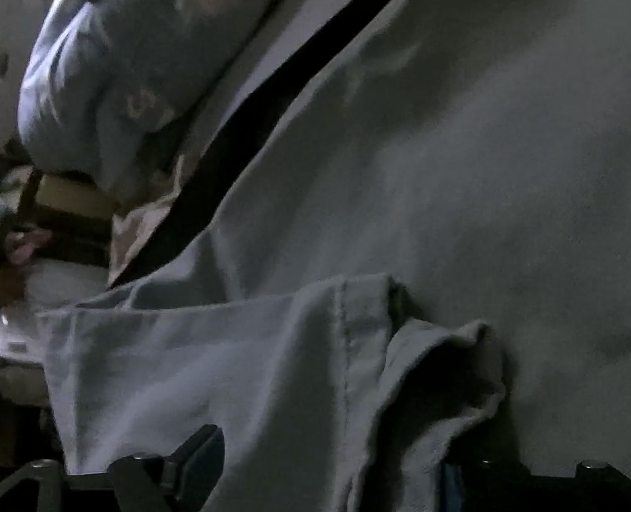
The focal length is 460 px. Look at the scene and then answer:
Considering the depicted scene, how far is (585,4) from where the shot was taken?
12.0 cm

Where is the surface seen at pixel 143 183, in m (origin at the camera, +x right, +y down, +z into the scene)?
(-0.273, -0.122, 0.714)

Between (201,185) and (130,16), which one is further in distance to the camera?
(130,16)

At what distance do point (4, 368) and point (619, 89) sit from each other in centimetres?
118.9

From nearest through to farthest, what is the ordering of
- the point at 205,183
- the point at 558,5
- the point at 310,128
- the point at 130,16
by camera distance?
1. the point at 558,5
2. the point at 310,128
3. the point at 205,183
4. the point at 130,16

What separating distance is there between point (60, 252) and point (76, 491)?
1.208 meters

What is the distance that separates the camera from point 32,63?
71.9 centimetres

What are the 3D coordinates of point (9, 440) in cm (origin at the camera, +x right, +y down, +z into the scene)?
(-94.2, 52.3, 112.8)

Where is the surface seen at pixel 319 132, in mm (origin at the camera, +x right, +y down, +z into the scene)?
(2, -57, 213)

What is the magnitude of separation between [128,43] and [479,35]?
1.665 feet

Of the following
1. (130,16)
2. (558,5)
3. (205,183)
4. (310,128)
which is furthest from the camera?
(130,16)

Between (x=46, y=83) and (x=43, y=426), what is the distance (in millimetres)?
1078

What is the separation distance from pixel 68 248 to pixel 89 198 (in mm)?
172

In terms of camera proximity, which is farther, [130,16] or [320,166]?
[130,16]

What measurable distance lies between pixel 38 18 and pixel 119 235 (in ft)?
2.108

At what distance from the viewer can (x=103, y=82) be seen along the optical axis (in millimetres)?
585

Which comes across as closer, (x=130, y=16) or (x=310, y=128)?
(x=310, y=128)

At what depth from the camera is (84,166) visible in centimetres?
77.7

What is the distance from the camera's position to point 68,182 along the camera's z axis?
1.206 metres

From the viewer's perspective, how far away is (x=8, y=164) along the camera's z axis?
116.9cm

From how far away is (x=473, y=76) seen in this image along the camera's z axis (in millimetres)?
160

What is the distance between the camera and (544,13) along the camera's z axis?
0.134 metres

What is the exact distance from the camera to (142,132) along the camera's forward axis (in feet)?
2.101
